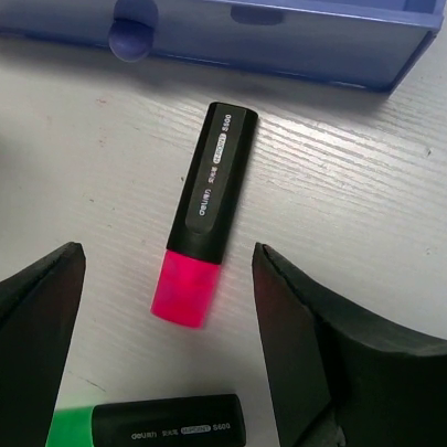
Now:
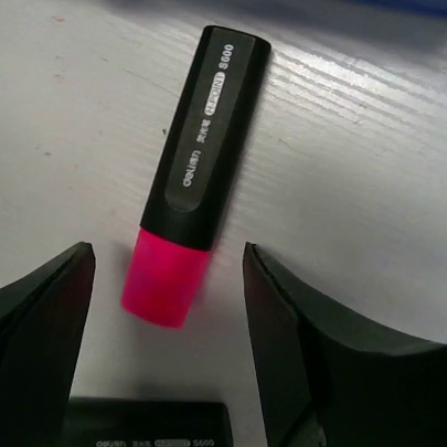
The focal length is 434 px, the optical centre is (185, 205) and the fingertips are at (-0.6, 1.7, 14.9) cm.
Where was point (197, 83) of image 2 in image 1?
[206, 141]
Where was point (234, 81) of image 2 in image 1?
[233, 139]
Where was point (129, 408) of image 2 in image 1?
[159, 404]
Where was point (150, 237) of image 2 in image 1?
[175, 256]
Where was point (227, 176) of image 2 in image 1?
[232, 206]
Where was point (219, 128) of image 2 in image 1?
[223, 172]
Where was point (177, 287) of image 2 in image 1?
[196, 294]
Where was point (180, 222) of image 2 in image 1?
[198, 242]
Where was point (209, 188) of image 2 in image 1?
[218, 215]
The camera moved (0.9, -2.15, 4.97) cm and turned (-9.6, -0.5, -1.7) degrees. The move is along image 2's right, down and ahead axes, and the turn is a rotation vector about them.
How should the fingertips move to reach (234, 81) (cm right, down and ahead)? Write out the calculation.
Same point in image 1: (233, 139)
Lens distortion: small, but there's too little parallax to triangulate reliably
Estimated depth ≈ 13.9 cm
Right of the camera = (x − centre x) × depth / focal length = (234 − 185) × 13.9 / 434 = 1.6 cm
Down from the camera = (y − centre y) × depth / focal length = (81 − 205) × 13.9 / 434 = -4.0 cm
From the fingertips = (right, down, depth) − fingertips = (1.6, -4.0, 13.9) − (-0.6, 1.7, 14.9) = (2.2, -5.7, -1.0) cm
Between the fingers? no
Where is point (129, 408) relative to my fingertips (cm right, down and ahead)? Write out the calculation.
Same point in image 1: (159, 404)
Lens distortion: small
With the camera's turn undone = (159, 404) rotated by (9.6, 0.5, 1.7) degrees = (160, 321)
Parallax in y = 321 − 408 = -87 px
Pixels from centre = 321 − 205 = 116 px
Depth = (focal length × move down − pixels from centre × move ahead) / parallax = (434 × (-2.15) − 116 × 4.97) / (-87) = (-933.1 − 576.52) / (-87) = -1509.62 / (-87) = 17.4 cm
Right of the camera = (x − centre x) × depth / focal length = (129 − 185) × 17.4 / 434 = -2.2 cm
Down from the camera = (y − centre y) × depth / focal length = (408 − 205) × 17.4 / 434 = 8.1 cm
From the fingertips = (right, down, depth) − fingertips = (-2.2, 8.1, 17.4) − (-0.6, 1.7, 14.9) = (-1.6, 6.4, 2.5) cm
Between the fingers? no
